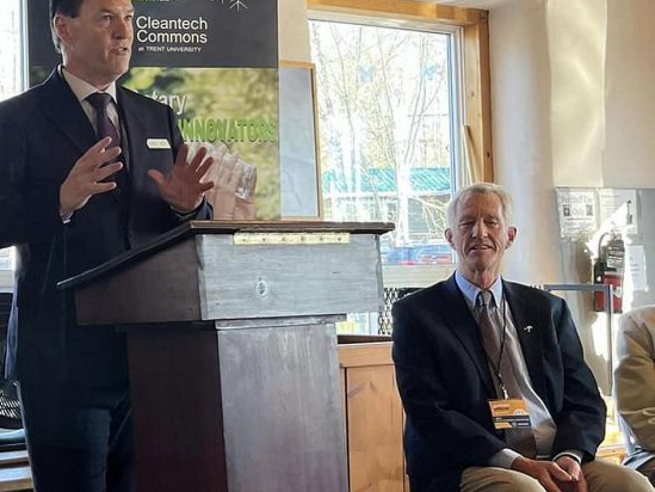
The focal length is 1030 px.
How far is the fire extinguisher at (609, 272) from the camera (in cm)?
473.8
